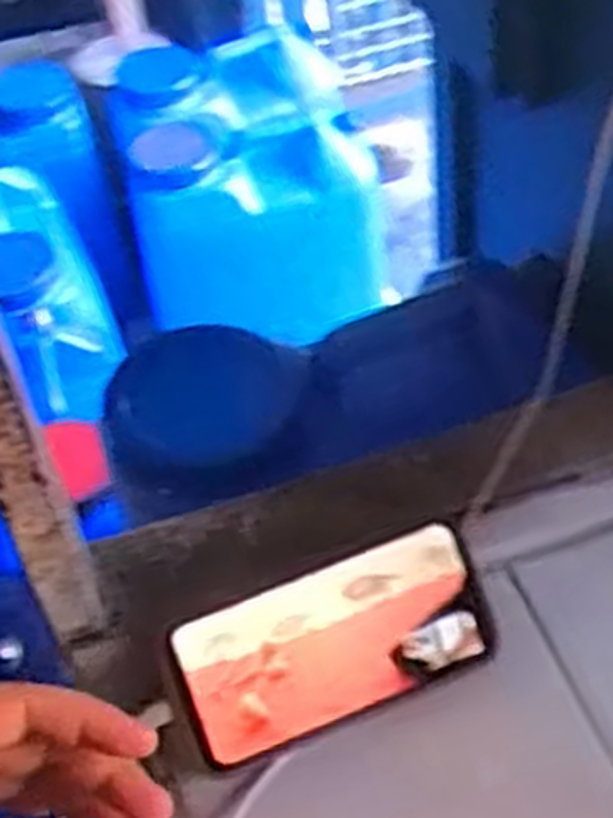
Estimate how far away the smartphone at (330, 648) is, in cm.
62.7
